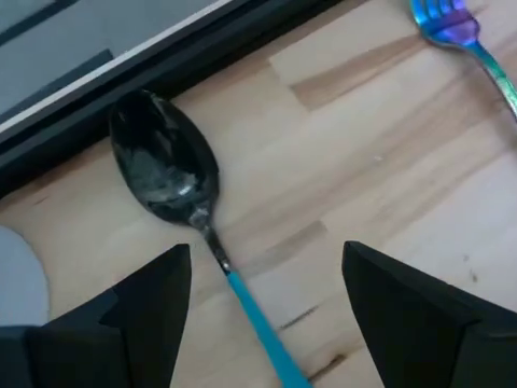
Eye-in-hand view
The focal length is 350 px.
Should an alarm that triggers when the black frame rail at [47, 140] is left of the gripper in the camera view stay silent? no
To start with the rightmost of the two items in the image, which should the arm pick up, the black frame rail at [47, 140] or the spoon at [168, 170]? the spoon
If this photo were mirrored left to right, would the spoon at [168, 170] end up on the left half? no
